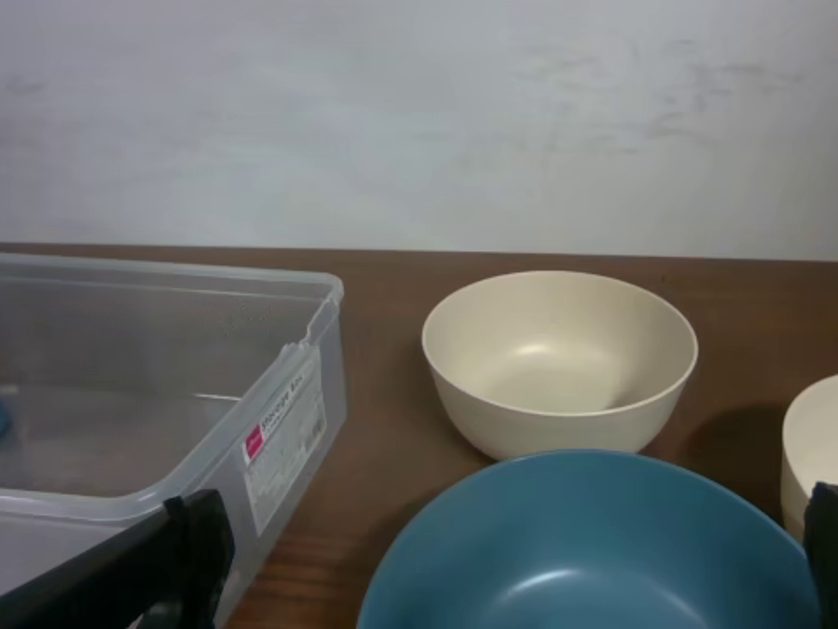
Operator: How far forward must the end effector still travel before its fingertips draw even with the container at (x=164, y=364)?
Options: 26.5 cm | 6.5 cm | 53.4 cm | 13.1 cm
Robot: 26.5 cm
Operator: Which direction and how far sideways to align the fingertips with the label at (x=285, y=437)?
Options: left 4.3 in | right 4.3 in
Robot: left 4.3 in
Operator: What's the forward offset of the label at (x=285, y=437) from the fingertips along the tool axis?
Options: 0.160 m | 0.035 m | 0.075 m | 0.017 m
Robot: 0.160 m
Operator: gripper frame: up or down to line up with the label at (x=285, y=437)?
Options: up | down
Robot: down
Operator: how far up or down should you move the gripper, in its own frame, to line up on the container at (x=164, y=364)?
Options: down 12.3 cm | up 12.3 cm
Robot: down 12.3 cm
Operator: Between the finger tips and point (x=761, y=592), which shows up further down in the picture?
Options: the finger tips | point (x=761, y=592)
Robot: point (x=761, y=592)
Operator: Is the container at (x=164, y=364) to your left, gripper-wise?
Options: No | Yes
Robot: Yes
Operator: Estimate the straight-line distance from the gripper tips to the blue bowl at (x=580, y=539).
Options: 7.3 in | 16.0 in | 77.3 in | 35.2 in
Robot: 7.3 in
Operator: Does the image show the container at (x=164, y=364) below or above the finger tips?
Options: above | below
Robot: above
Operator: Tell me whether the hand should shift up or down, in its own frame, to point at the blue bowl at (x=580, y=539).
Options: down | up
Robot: down
